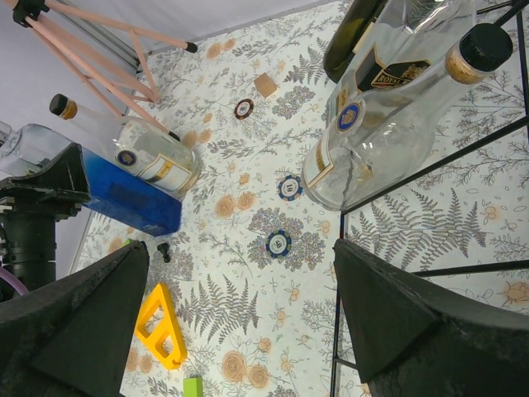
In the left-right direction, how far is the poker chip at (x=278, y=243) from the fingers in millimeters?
52 mm to the right
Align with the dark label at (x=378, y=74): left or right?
right
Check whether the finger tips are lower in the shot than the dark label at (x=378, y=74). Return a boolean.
true
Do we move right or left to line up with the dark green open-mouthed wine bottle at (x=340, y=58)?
right
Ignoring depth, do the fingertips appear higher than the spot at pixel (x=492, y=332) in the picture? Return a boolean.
true
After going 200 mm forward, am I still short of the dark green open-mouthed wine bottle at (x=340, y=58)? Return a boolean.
true
